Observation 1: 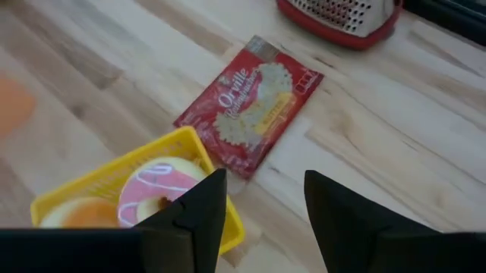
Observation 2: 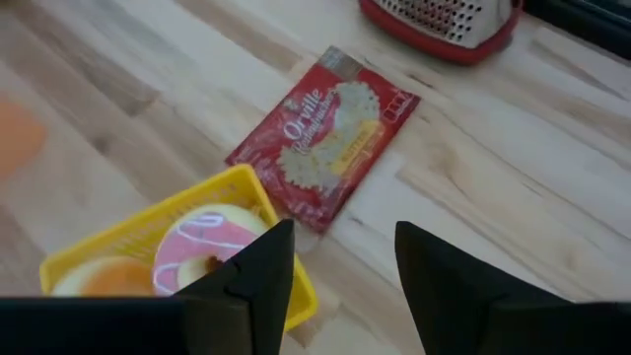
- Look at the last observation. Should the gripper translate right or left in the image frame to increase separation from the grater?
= left
